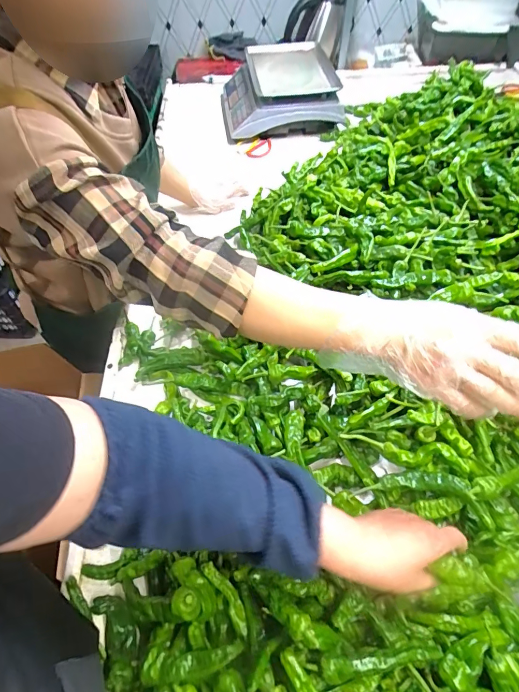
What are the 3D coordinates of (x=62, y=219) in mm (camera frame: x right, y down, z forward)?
(-203, -131, 414)

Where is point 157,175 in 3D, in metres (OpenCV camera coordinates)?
(-0.160, -0.267, 0.627)

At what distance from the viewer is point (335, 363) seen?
1.378 feet

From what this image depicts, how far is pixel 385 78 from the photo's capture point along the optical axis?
4.362 ft

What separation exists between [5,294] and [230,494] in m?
1.629

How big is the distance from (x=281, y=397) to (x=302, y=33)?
1322mm

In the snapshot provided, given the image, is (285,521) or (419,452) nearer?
(285,521)

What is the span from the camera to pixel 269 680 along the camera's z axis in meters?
0.385

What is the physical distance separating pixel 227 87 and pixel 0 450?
1.303 meters

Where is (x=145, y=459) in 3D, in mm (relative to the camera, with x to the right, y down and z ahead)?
(-87, 86, 304)

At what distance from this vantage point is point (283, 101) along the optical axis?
107.4cm

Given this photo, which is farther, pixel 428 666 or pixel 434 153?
pixel 434 153

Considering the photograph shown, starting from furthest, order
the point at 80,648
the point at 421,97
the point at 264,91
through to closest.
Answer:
the point at 264,91, the point at 421,97, the point at 80,648

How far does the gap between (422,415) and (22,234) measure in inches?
21.74

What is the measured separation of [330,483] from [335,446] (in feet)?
0.171

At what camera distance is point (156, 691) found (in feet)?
1.309

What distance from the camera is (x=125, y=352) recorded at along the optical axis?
0.713 m

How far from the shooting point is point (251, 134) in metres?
1.116

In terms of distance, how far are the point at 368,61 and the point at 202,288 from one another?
1.478 m

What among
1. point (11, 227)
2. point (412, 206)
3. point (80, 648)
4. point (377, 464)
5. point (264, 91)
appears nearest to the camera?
point (80, 648)

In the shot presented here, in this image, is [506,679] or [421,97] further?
[421,97]

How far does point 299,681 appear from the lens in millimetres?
369

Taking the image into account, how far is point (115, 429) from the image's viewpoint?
30.6cm
